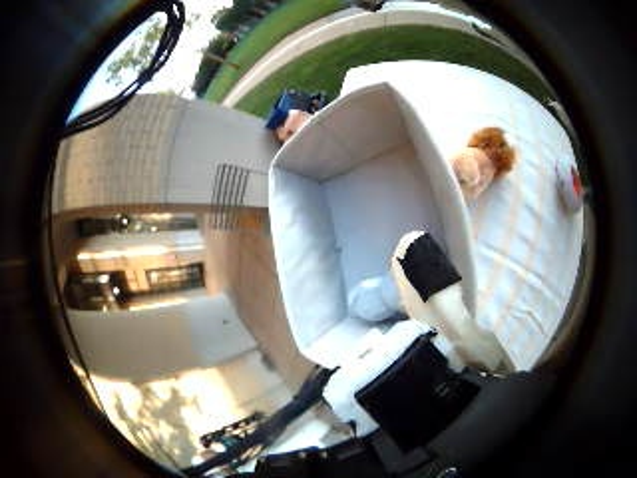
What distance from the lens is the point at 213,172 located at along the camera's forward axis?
98.0 cm

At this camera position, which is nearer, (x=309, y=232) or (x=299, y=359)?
(x=309, y=232)

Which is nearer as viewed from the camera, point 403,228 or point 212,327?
point 403,228

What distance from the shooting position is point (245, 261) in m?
2.524

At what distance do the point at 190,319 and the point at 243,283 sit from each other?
1838mm

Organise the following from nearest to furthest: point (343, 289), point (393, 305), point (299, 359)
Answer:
1. point (393, 305)
2. point (343, 289)
3. point (299, 359)

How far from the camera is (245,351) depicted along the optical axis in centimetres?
242.9

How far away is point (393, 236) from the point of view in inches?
10.16

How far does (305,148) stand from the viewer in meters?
0.234

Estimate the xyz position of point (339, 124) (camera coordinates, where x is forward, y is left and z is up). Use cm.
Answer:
(19.2, -3.4, 16.3)

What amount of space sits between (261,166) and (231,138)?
0.360 metres

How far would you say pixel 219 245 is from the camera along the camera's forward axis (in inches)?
141.71

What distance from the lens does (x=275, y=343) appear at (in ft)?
6.799

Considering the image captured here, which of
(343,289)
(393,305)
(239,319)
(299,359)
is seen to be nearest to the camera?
(393,305)

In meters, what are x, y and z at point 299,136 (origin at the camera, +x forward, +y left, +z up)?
(0.207, 0.026, 0.152)

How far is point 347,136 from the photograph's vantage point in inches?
8.51

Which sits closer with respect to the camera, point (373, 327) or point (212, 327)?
point (373, 327)

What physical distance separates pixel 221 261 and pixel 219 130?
3570mm

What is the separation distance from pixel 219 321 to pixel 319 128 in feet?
13.282

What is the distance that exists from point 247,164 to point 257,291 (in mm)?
1941

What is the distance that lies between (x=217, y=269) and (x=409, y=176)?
4.949 meters

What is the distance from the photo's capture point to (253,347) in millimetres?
2567

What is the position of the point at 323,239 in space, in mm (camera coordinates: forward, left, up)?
(314, -14, -10)
